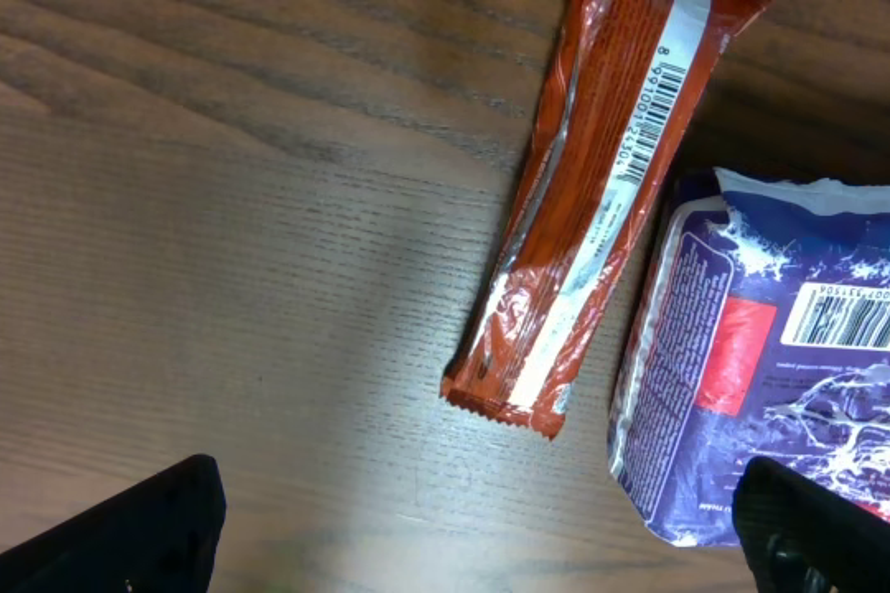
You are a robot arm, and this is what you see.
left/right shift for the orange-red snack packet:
Right by 0.042 m
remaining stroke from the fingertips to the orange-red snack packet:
0.079 m
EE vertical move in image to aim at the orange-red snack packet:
Up
